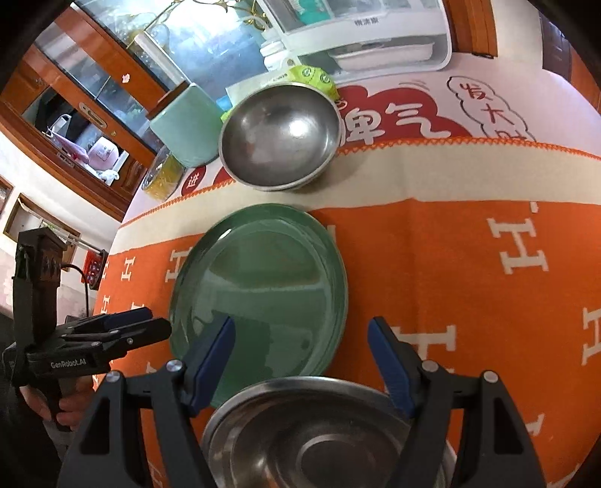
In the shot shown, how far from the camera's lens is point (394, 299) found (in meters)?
0.143

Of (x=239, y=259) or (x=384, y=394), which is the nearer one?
(x=384, y=394)

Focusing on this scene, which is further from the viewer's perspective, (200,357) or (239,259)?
(239,259)

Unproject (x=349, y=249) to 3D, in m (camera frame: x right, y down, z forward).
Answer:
(0.036, -0.007, 0.171)

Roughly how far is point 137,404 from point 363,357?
0.131m

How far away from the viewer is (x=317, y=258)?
16.5 cm

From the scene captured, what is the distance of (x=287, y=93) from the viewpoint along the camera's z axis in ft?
0.564

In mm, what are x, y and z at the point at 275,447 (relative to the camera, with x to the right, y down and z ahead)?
(-18, 132, 120)

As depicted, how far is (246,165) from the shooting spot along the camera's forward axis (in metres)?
0.191

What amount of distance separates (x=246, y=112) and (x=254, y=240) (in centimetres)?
12.4

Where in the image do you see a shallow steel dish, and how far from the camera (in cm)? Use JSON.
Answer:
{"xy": [311, 439], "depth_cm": 12.0}

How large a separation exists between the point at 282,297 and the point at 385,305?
0.077m

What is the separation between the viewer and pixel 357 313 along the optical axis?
0.150 m

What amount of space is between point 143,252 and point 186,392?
1.118 ft

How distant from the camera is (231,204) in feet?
0.833

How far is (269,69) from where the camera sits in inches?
11.29

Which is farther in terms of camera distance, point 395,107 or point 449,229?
point 395,107

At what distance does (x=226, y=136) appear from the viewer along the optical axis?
185 millimetres
